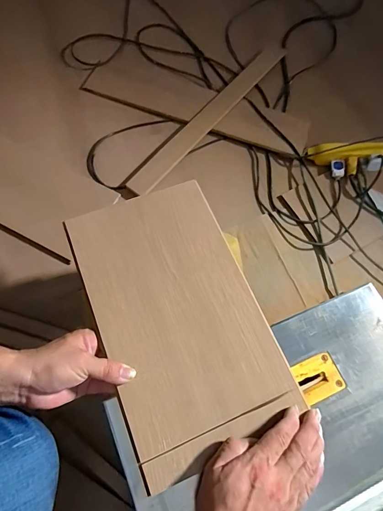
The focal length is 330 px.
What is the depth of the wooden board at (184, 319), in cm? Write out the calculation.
Edge pixels: (108, 206), (198, 472)
Real span: about 36.2 cm
Span in pixels = sqrt((198 - 108)^2 + (472 - 206)^2) = 281 px
Distance = focal length * real span / span in pixels = 330 * 36.2 / 281 = 42.5 cm
